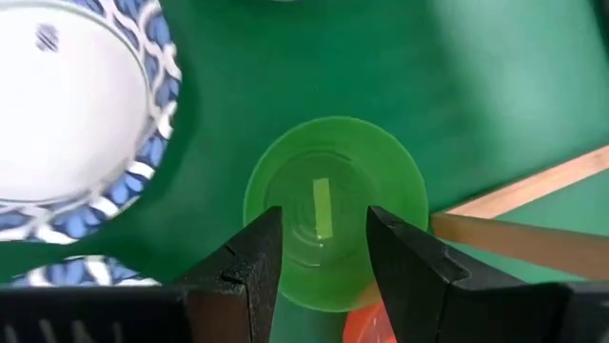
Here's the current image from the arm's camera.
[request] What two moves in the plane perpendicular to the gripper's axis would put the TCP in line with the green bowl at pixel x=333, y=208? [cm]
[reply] 1.1 centimeters right, then 5.2 centimeters down
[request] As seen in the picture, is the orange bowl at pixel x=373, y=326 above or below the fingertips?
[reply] Below
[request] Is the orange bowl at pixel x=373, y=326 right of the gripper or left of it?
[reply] Right
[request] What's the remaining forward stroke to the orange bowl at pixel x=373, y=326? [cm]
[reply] 5.3 centimeters
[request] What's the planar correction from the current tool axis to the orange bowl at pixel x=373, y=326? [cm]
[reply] 3.3 centimeters right, then 10.5 centimeters down
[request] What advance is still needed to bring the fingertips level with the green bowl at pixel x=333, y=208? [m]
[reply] 0.114 meters
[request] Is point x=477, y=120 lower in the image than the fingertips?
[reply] No
